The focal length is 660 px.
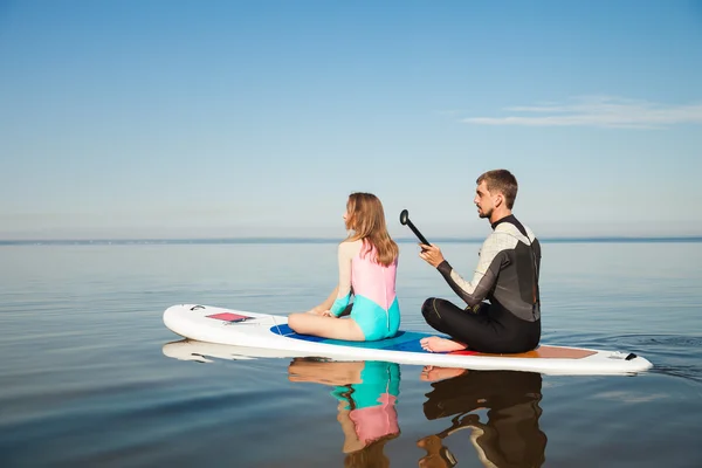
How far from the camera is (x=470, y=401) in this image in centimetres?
477

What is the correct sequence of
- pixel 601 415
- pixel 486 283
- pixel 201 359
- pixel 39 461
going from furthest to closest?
pixel 201 359 → pixel 486 283 → pixel 601 415 → pixel 39 461

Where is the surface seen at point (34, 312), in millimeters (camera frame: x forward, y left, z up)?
(11062, 5339, -1332)

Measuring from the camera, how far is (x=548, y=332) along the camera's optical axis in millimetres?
8953

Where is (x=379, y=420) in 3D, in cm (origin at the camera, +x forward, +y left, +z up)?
(430, -19, -123)

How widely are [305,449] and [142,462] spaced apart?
903 mm

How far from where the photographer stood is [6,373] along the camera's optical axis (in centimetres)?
611

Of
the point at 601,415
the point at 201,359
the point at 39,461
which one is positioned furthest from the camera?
the point at 201,359

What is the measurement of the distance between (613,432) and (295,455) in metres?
2.02

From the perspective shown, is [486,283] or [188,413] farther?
[486,283]

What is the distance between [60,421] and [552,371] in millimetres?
3983

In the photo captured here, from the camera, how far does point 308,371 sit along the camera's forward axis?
5.99 m

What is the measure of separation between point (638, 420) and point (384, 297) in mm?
2674

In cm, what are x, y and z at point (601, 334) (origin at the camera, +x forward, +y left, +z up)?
(879, -336, -134)

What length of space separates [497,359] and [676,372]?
169 cm

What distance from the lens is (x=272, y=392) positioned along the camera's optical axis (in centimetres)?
521

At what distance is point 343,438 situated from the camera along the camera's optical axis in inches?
155

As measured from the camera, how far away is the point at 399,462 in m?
3.49

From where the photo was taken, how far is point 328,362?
6.36 metres

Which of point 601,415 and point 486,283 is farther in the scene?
point 486,283

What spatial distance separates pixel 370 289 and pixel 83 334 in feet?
14.8

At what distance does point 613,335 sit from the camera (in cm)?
867

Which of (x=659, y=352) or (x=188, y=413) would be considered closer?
(x=188, y=413)
